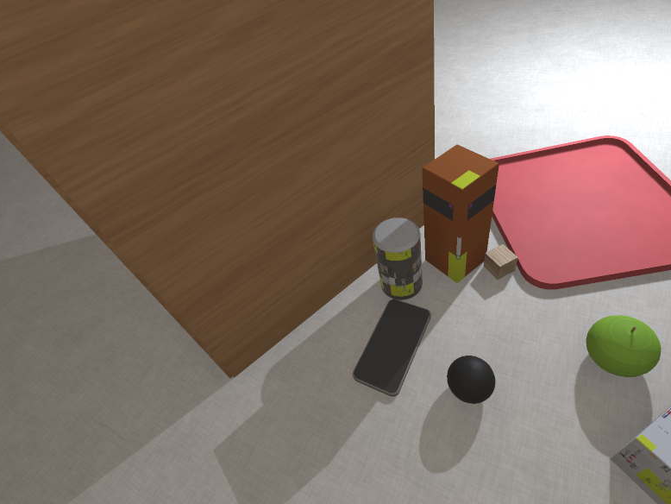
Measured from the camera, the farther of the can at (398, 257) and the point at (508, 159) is the point at (508, 159).
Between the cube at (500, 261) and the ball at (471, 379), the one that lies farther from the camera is the cube.
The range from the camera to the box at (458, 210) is 506 mm.
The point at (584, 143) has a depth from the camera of 755 mm.
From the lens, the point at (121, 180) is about 340 mm away.
